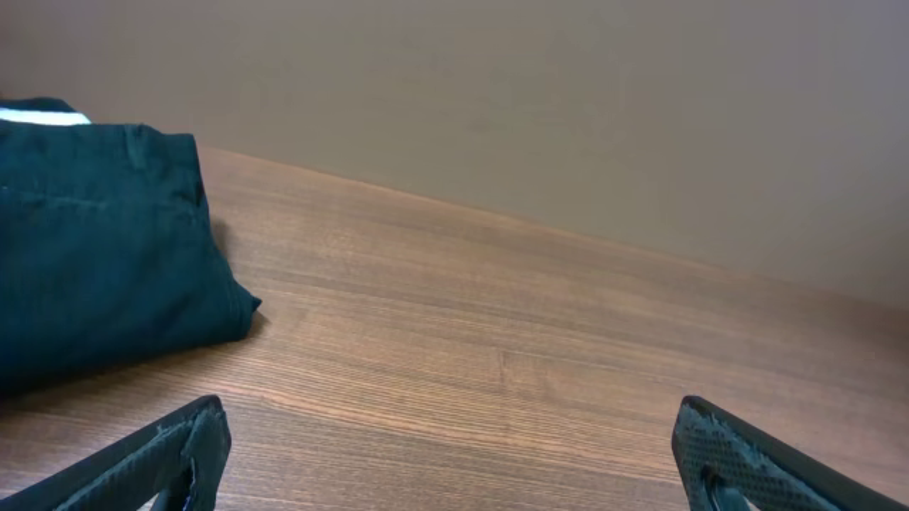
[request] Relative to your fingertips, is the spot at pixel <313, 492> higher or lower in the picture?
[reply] Lower.
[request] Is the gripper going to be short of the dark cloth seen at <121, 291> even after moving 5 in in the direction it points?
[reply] Yep.
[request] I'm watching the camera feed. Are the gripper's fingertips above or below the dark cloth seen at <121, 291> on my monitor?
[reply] Below.
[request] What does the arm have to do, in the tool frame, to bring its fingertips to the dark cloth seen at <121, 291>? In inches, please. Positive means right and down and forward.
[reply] [-7.5, 2.4, 6.0]
